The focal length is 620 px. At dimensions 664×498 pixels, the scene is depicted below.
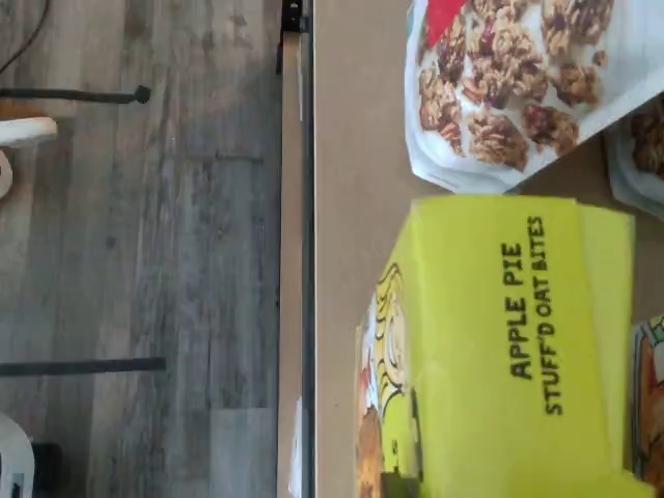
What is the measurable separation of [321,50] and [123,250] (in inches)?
30.69

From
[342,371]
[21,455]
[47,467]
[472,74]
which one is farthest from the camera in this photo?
[47,467]

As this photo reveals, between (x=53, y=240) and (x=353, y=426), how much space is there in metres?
0.882

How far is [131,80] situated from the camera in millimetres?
1112

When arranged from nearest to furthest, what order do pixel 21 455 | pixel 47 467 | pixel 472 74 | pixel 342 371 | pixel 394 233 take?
pixel 472 74 < pixel 342 371 < pixel 394 233 < pixel 21 455 < pixel 47 467

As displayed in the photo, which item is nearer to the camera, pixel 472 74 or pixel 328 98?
pixel 472 74

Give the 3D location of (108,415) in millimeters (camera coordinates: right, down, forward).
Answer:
(-346, 231, 938)

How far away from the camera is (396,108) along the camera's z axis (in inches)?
12.39

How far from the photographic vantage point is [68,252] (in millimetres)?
1005

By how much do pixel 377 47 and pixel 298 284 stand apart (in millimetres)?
658

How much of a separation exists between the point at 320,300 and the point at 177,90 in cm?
93.6

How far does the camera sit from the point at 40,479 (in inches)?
33.77

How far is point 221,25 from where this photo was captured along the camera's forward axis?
1169 mm

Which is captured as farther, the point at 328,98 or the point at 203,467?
the point at 203,467

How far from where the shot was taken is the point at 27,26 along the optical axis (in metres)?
1.122

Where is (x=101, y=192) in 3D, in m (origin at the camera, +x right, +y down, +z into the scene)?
(-0.397, -0.112, 1.041)

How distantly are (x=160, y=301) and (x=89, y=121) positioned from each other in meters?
0.343

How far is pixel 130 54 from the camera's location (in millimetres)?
1128

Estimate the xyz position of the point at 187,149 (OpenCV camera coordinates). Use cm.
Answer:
(-26.6, -19.1, 108.4)

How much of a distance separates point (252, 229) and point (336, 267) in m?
0.782

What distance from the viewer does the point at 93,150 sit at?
1063 millimetres

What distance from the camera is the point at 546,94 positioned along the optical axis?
216mm

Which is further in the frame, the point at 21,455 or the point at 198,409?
the point at 198,409
